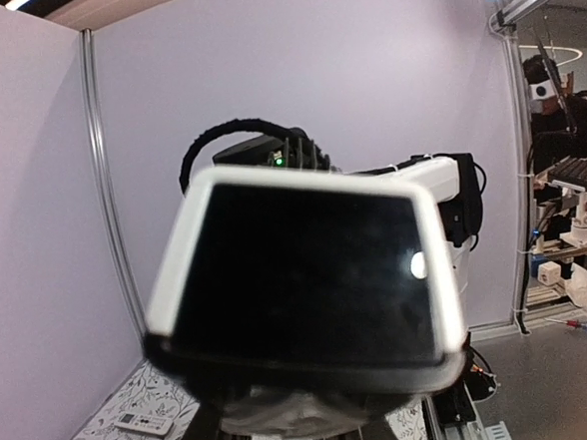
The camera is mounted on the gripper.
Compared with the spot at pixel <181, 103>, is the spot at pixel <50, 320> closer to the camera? Yep
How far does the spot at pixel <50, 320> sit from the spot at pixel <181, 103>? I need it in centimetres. The distance is about 57.5 cm.
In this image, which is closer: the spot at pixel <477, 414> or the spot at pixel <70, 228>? That would be the spot at pixel <477, 414>.
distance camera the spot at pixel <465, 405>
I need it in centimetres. About 51.4 cm from the camera.
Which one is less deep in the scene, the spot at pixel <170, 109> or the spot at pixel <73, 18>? The spot at pixel <170, 109> is the nearer one.
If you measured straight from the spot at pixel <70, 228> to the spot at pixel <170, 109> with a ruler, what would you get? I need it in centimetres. It comes to 37.2 cm.
